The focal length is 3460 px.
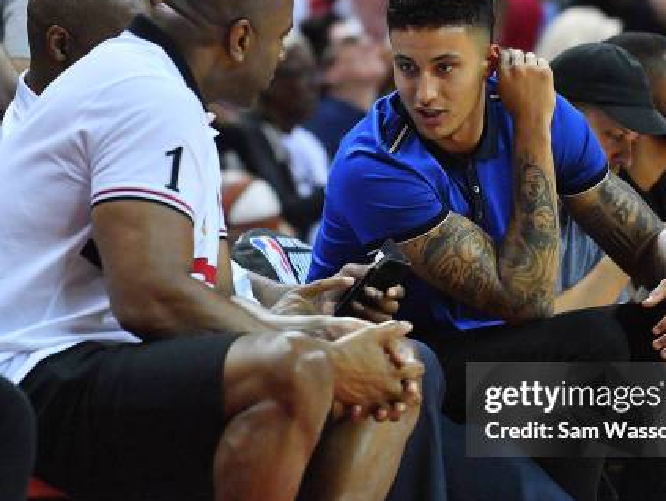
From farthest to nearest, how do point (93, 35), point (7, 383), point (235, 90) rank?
1. point (93, 35)
2. point (235, 90)
3. point (7, 383)

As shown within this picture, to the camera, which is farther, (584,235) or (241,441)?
(584,235)

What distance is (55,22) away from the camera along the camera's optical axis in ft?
27.4

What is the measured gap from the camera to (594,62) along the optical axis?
30.7 ft

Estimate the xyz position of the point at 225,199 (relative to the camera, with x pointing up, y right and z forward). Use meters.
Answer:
(0.20, -0.41, 13.20)

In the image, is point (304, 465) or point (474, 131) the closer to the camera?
point (304, 465)

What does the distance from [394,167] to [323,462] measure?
1508 mm

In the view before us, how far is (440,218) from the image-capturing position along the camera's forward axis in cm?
773

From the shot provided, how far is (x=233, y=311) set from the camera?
637 centimetres

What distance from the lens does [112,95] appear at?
20.9 ft

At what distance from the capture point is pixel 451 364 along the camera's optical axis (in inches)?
306

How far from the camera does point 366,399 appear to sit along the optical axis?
6.35 meters

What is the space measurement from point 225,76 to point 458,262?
952 mm

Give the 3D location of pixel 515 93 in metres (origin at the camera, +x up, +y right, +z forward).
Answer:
(0.36, 0.42, 7.92)

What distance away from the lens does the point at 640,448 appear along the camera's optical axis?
819 cm

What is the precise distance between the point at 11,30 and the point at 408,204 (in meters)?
2.85

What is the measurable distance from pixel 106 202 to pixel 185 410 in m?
0.41

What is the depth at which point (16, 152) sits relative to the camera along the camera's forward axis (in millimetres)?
6550

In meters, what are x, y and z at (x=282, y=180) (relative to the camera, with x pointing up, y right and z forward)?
(0.30, -0.21, 14.71)

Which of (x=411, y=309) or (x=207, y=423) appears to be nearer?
(x=207, y=423)

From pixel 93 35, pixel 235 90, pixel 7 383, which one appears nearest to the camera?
pixel 7 383

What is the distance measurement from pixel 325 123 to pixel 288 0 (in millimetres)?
9010

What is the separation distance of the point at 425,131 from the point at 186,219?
1.91 metres
